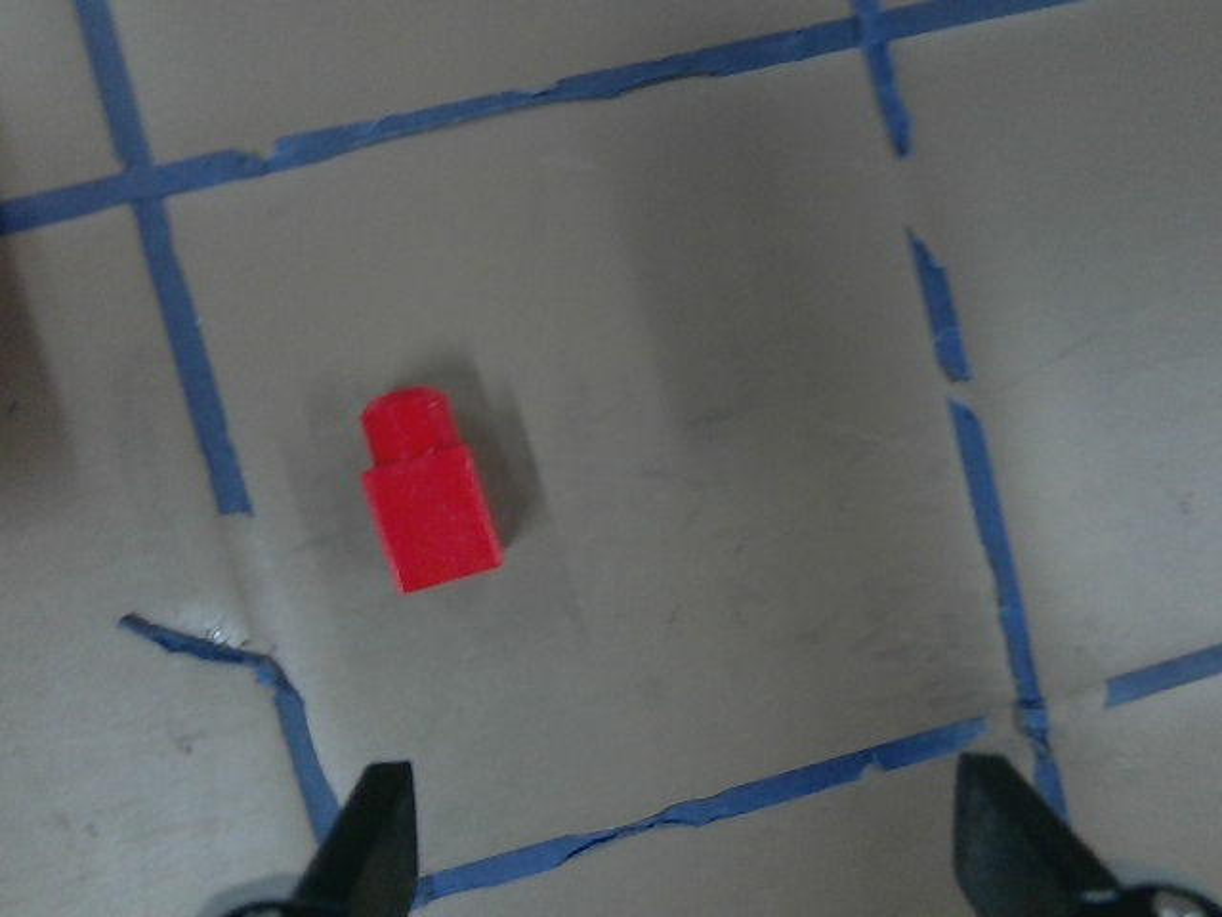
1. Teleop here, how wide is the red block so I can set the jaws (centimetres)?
3.1cm
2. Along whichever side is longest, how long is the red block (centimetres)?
5.8cm
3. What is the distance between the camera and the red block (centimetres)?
25.2cm
